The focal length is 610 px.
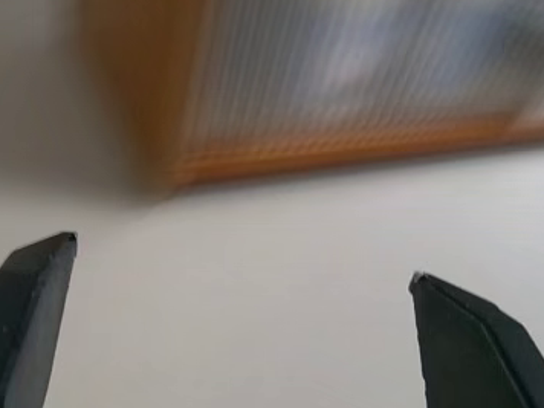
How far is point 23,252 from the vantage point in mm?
88

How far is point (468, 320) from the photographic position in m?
0.092

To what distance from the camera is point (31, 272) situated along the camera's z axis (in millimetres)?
82

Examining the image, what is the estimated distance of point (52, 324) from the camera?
0.089m

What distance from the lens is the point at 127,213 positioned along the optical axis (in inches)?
7.82
